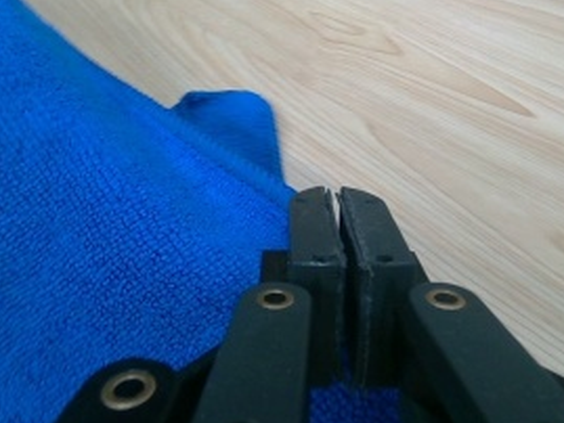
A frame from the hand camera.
Distance (the surface at (307, 214), the surface at (397, 323)): 3.0 cm
Distance (the surface at (422, 308), the surface at (267, 365)): 2.5 cm
Distance (the surface at (550, 302), the surface at (403, 294)): 11.5 cm
